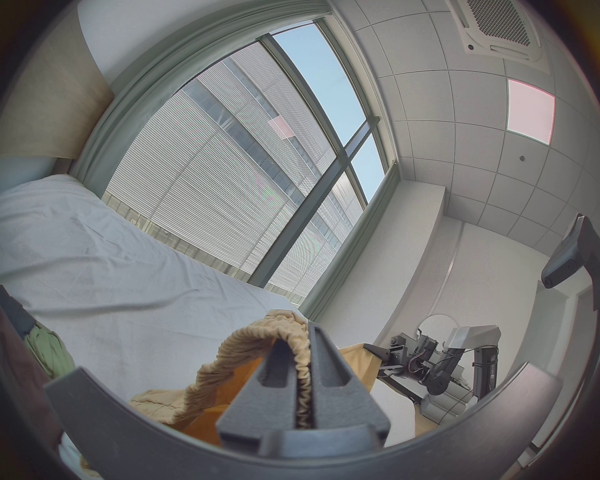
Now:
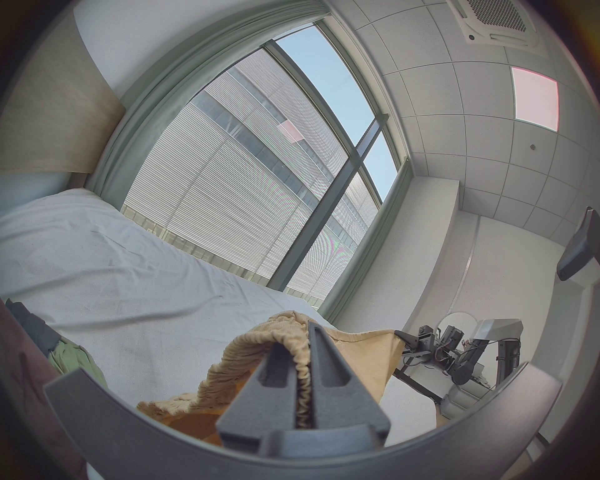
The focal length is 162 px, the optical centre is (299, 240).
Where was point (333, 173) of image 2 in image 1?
[321, 172]
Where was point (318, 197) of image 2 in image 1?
[305, 195]
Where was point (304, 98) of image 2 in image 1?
[295, 95]
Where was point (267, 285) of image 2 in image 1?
[248, 281]
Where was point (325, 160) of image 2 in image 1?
[315, 158]
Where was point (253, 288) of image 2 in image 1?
[233, 283]
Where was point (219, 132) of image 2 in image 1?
[210, 124]
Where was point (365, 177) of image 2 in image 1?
[352, 178]
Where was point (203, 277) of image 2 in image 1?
[181, 270]
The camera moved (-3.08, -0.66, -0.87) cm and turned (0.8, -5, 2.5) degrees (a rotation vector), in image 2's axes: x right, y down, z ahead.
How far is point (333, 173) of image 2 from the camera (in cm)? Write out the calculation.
Same point in image 1: (321, 172)
Lens distortion: small
Corrected for the turn = (321, 172) rotated by (-0.8, 5, -2.5) degrees = (332, 172)
Shift in x = 332 − 333 = -1 px, too small to triangulate
Depth by eye ≈ 164.6 cm
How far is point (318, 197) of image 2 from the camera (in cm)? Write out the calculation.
Same point in image 1: (305, 195)
Lens distortion: small
Corrected for the turn = (305, 195) rotated by (-0.8, 5, -2.5) degrees = (317, 197)
Shift in x = 317 − 318 = -1 px, too small to triangulate
Depth by eye ≈ 161.4 cm
